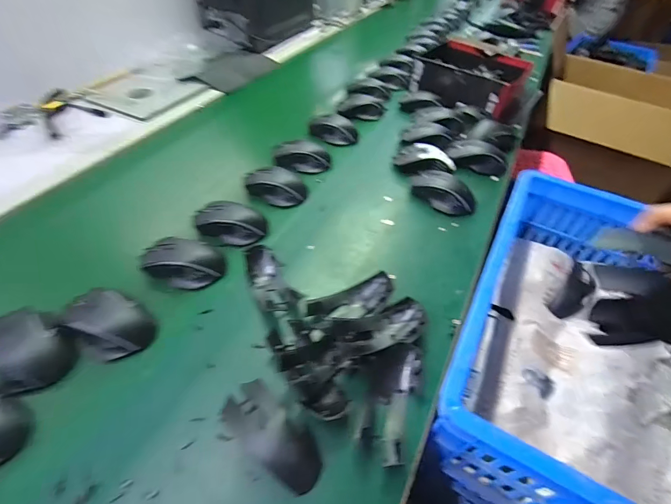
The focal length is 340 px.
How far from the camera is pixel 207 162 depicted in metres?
0.86

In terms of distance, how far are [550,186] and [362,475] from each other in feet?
1.72

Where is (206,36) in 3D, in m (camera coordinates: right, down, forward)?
(-0.374, -0.625, 0.998)

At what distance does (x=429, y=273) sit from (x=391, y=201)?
14.8cm

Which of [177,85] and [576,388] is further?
[177,85]

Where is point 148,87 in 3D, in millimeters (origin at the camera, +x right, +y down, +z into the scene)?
(-455, -400, 837)

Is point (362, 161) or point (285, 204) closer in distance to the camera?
point (285, 204)

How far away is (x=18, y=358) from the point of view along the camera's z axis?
1.231 feet

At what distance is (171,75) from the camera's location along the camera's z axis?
872 millimetres

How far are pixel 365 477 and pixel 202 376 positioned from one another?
7.92 inches

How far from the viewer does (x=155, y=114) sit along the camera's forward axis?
75.3 cm

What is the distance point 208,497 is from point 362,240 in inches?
14.58

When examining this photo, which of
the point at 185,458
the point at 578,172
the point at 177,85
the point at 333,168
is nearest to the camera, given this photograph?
the point at 185,458

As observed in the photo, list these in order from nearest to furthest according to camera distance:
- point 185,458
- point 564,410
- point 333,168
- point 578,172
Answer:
point 185,458 < point 564,410 < point 333,168 < point 578,172

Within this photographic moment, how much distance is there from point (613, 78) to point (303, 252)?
5.930 ft

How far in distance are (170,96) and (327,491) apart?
0.86 metres

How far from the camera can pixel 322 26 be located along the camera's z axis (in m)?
1.15

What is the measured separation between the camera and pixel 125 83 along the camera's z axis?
845 mm

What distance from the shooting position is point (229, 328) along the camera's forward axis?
1.383ft

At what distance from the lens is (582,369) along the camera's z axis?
1.593 ft

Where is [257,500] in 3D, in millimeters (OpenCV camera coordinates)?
(-70, 223, 309)

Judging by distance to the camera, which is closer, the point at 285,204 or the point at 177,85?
the point at 285,204

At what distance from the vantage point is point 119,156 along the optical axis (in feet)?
2.22
